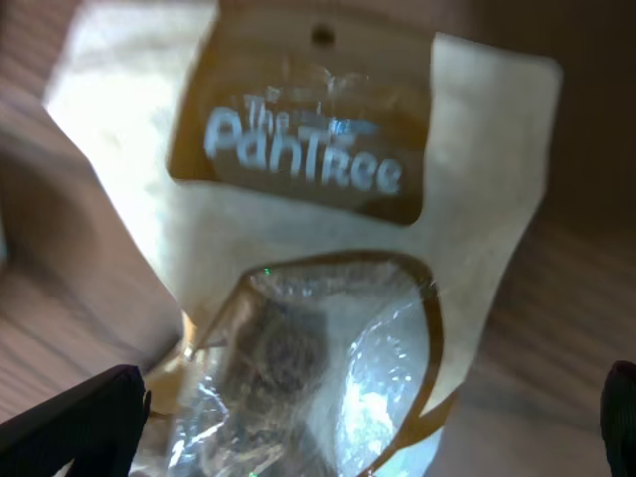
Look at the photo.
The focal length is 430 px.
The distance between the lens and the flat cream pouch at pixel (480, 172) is 0.14m.
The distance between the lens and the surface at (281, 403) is 0.13m.
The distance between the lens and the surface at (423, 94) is 0.13m.
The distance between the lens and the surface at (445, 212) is 0.13m.
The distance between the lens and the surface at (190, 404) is 0.13m.
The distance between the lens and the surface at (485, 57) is 0.14m.
